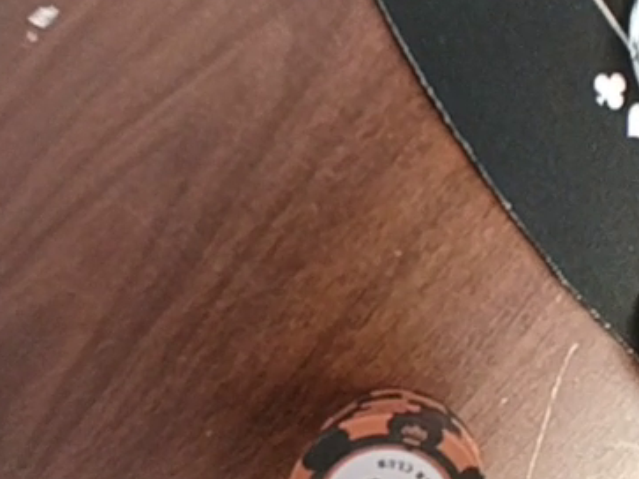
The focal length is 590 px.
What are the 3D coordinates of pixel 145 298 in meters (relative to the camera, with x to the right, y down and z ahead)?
(-0.043, 0.014, 0.141)

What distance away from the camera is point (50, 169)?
14.6cm

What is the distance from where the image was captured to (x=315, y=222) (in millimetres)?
139

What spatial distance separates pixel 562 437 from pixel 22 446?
5.59 inches

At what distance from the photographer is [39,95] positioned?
5.79 inches

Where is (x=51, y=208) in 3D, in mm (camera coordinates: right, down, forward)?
(-70, -8, 145)

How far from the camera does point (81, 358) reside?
0.142 meters

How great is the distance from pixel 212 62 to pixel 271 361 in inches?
2.95

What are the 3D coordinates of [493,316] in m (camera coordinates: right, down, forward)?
(0.041, 0.018, 0.134)

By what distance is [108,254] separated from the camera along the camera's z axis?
0.469 feet

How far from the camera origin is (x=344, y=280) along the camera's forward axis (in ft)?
0.450

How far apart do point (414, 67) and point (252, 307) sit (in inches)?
2.72

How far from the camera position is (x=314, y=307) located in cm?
13.8

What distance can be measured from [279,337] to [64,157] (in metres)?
0.073

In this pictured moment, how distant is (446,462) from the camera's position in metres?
0.103

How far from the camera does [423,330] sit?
135mm

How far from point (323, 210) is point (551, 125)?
0.059 metres

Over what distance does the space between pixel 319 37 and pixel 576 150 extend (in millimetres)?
68
